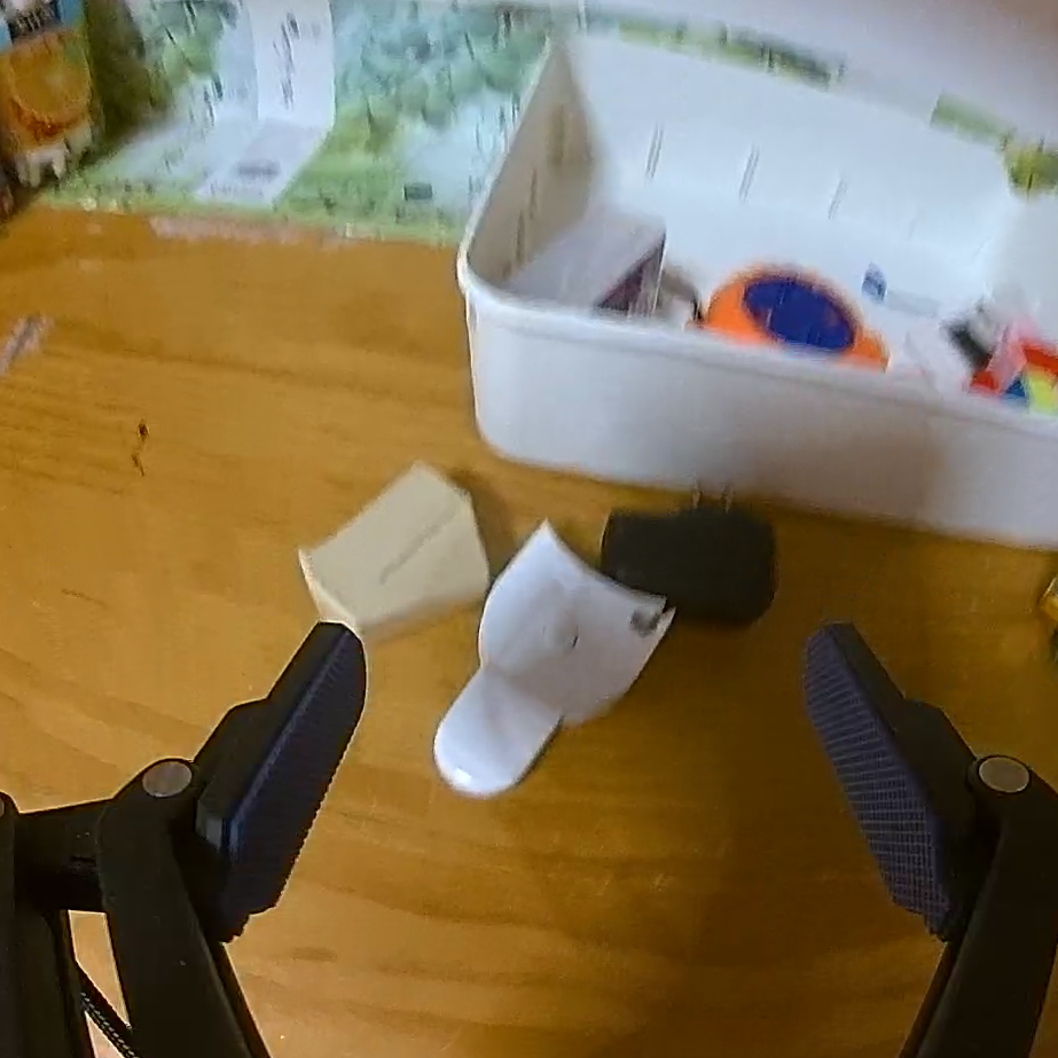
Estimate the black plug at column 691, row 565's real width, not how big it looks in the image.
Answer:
4cm wide.
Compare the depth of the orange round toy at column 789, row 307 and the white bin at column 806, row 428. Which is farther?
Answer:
The orange round toy is farther.
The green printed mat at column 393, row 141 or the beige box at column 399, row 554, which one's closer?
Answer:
Going with the beige box.
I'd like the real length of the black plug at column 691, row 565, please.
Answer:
Maybe 6cm.
